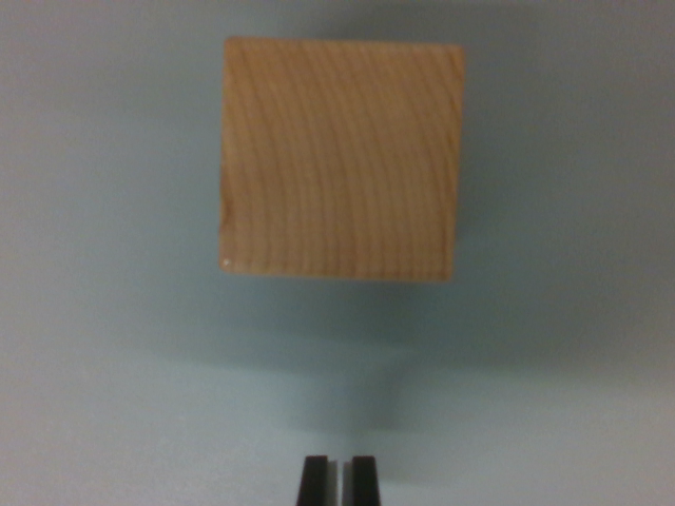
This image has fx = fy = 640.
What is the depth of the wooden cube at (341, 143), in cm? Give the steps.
Actual size ≈ 4.3 cm
Edges: (336, 276), (345, 41)
Size in pixels = sqrt((345 - 336)^2 + (276 - 41)^2) = 235 px
Depth = focal length * actual size / size in pixels = 640 * 4.3 / 235 = 11.7 cm
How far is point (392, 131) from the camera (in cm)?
11.9
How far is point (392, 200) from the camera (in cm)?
11.9
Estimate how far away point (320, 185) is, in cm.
11.9
